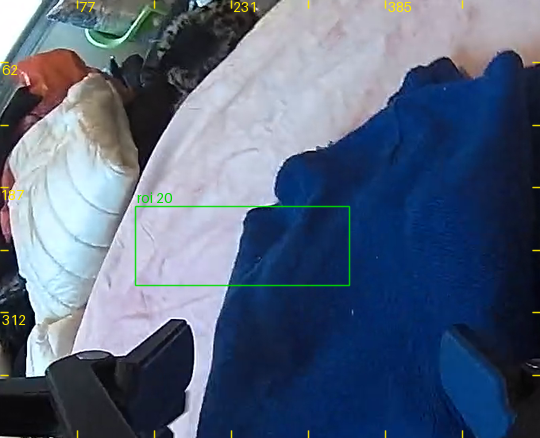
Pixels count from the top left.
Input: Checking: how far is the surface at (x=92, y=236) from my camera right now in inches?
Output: Approx. 29.8 inches.
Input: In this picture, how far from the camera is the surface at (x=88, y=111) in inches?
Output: Approx. 30.4 inches.
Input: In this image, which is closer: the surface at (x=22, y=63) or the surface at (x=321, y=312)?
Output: The surface at (x=321, y=312).
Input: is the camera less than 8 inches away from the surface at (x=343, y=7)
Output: No.
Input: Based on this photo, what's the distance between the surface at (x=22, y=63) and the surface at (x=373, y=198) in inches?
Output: Approx. 39.4 inches.
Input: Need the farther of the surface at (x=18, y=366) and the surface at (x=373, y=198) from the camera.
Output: The surface at (x=18, y=366).
